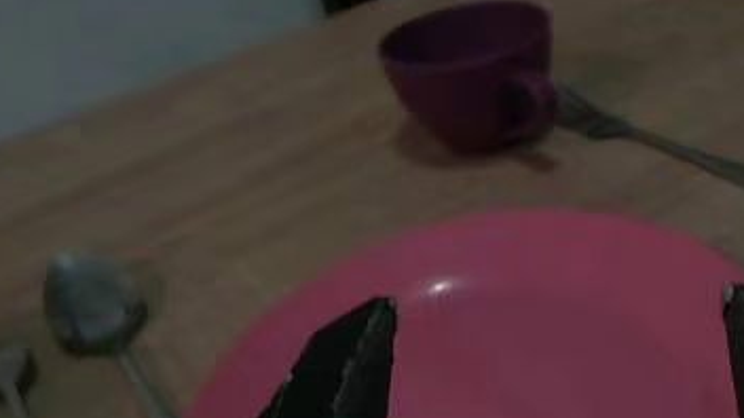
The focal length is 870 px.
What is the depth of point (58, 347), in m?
0.39
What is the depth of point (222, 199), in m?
0.49
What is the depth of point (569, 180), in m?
0.44
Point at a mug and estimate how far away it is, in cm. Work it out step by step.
Position in the image: (508, 98)
Edge pixels: (399, 96), (551, 58)
Size in the image = √((551 - 399)² + (96 - 58)²) = 157 px
Actual size ≈ 8.1 cm
Distance = focal length · actual size / size in the image = 870 · 8.1 / 157 = 44.9 cm
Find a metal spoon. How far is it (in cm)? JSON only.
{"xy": [5, 370], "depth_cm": 36.9}
